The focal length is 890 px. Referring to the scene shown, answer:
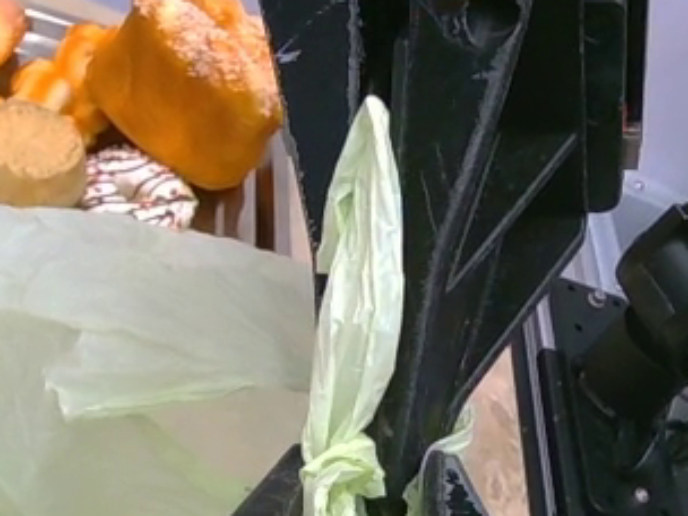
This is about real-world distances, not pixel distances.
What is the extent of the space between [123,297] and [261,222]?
1.025ft

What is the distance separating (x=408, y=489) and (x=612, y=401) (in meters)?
0.456

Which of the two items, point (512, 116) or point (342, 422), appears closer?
point (342, 422)

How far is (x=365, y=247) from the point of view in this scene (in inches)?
5.21

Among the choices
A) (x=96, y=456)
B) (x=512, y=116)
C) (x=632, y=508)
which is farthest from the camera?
(x=632, y=508)

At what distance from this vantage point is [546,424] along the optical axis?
548 mm

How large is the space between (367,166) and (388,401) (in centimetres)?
3.6

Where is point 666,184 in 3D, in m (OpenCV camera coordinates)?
(0.305, -0.069, 0.814)

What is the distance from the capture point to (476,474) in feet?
1.635

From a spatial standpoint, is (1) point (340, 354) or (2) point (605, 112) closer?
(1) point (340, 354)

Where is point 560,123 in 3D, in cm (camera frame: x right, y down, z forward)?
(3.8, -2.4, 15.5)

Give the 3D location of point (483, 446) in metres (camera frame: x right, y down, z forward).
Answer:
(0.084, 0.113, 0.517)

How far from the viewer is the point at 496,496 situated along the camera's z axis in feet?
1.620

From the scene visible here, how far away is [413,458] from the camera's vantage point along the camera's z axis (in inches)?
5.25

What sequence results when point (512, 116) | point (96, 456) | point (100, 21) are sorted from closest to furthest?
point (512, 116)
point (96, 456)
point (100, 21)

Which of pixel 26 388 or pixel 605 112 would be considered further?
pixel 26 388

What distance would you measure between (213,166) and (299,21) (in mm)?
407

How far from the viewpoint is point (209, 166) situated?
1.765 feet

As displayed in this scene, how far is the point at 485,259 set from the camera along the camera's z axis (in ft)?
0.483

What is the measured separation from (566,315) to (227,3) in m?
0.306

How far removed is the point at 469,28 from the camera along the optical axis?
131mm

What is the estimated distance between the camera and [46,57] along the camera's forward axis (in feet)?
1.960
